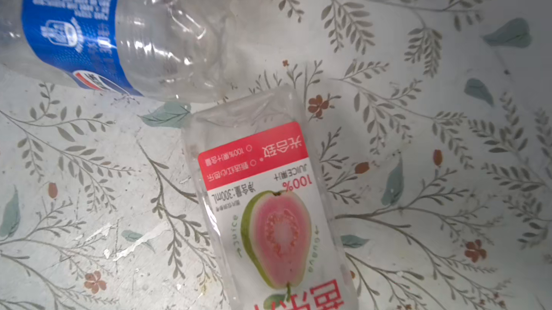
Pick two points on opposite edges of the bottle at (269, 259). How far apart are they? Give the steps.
Actual size ~ 6.1 cm
Opposite edges: (221, 274), (339, 240)
Size in the image = sqrt((339 - 221)**2 + (274 - 240)**2) = 123 px
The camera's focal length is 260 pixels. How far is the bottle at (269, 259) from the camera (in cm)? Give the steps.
Distance = focal length * actual size / size in the image = 260 * 6.1 / 123 = 12.9 cm
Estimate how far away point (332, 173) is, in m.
0.168
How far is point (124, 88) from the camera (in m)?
0.132
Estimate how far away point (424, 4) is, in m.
0.165
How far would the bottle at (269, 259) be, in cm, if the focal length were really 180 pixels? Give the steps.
Distance = focal length * actual size / size in the image = 180 * 6.1 / 123 = 8.9 cm
